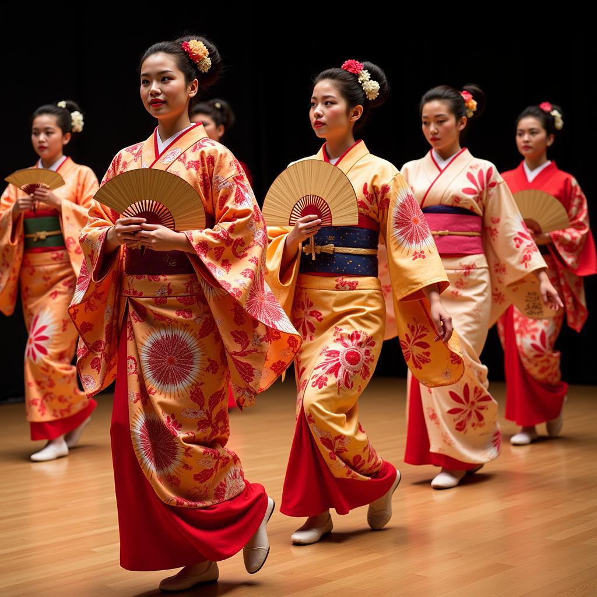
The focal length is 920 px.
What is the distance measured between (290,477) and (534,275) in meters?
1.69

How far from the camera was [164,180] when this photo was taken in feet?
7.86

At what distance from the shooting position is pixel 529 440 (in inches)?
194

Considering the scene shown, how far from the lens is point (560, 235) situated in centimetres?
511

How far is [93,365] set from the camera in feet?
8.49

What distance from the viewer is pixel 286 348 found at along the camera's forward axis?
108 inches

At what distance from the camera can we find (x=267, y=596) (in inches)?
98.7

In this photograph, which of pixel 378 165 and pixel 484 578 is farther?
pixel 378 165

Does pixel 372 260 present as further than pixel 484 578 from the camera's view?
Yes

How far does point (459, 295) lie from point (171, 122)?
5.95ft

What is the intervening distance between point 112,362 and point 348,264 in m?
0.92

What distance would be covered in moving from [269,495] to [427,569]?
110 cm

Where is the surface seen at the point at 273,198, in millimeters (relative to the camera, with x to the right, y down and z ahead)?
(-88, -347, 3193)

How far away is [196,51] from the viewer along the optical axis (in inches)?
106

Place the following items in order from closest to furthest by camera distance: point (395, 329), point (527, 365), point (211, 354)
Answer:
point (211, 354) < point (395, 329) < point (527, 365)

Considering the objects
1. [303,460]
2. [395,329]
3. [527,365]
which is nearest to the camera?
[303,460]

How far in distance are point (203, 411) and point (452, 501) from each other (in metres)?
1.51

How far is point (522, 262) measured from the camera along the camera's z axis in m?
4.07

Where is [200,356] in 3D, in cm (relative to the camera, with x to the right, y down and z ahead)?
(-27, 16, 251)

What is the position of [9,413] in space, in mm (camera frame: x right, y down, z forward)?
(-1952, 778, 6211)

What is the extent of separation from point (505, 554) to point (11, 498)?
201 cm

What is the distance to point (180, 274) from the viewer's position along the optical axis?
249cm
